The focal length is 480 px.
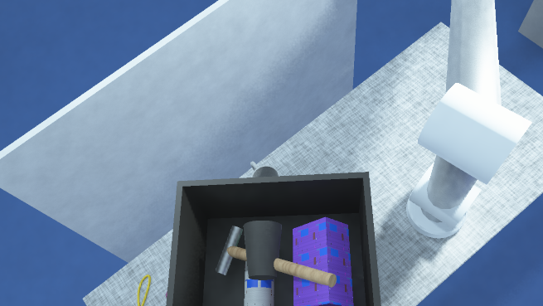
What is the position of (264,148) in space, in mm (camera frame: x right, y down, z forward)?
(-31, -21, 2011)

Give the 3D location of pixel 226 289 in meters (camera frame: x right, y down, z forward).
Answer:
(-0.105, 0.320, 1.108)

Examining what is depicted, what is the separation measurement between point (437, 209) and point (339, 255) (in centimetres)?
24.1

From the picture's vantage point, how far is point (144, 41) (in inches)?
104.62

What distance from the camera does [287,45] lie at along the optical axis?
1595 millimetres

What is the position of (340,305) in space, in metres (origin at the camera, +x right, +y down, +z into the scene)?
(0.128, 0.284, 0.878)

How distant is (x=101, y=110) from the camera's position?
1.252m

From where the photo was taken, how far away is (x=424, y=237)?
1107 mm

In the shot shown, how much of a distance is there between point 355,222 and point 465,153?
53.2 centimetres

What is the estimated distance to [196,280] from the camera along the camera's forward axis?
1056mm

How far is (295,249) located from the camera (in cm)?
97.7

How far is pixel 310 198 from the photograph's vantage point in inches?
41.83

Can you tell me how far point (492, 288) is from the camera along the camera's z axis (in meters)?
1.866

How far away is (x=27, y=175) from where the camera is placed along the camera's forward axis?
1.240 m
